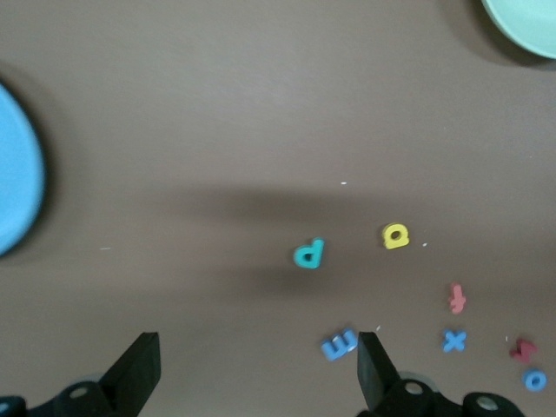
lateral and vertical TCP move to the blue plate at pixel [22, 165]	22.8 cm to the left, 9.2 cm up.
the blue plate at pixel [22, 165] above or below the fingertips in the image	Above.
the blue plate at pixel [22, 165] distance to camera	30.7 cm.
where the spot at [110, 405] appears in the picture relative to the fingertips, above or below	Below.
